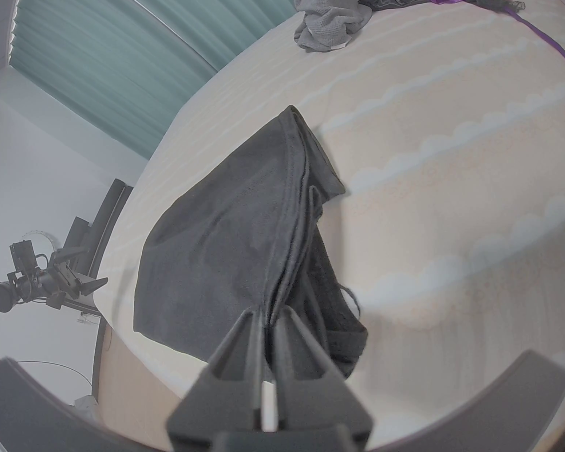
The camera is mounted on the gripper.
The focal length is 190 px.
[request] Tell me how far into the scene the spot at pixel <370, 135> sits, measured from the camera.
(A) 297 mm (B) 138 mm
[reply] B
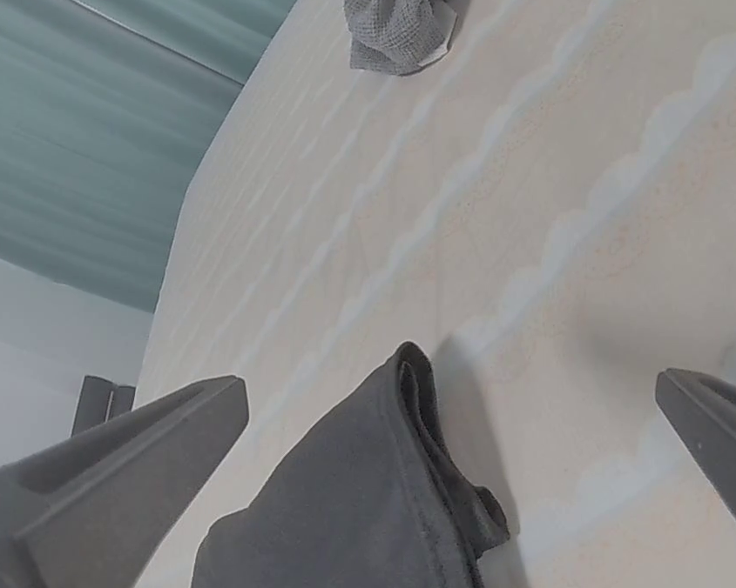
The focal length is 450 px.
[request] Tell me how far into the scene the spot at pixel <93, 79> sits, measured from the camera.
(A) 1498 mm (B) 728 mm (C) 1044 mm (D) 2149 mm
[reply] A
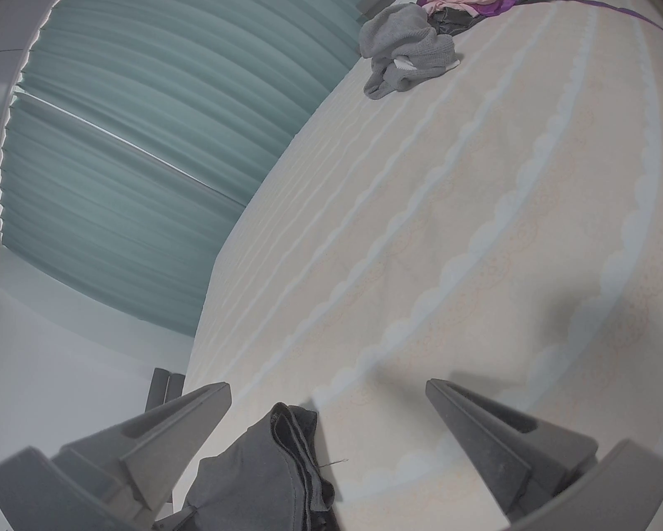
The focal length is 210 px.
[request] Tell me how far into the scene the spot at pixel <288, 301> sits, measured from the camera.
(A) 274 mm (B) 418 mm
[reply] A
